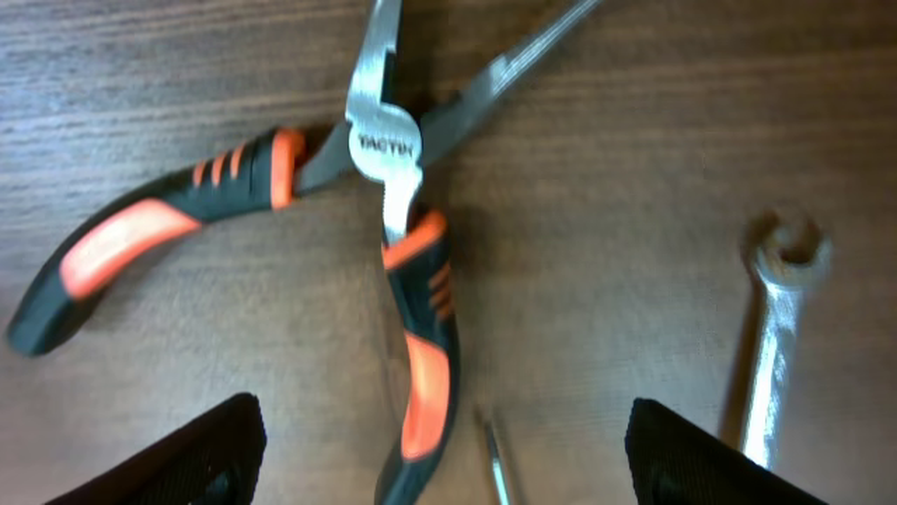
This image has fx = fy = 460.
To guard the orange-and-black tool handle located at (x=238, y=183) against a sideways collision with the small wrench located at (x=789, y=275), on which side of the orange-and-black tool handle located at (x=238, y=183) should a bumper go, left or right?

right

From the camera's view, which of right or left makes the statement 'the orange-and-black tool handle located at (x=238, y=183) lies to the ___ of the small wrench located at (x=789, y=275)' untrue?

right

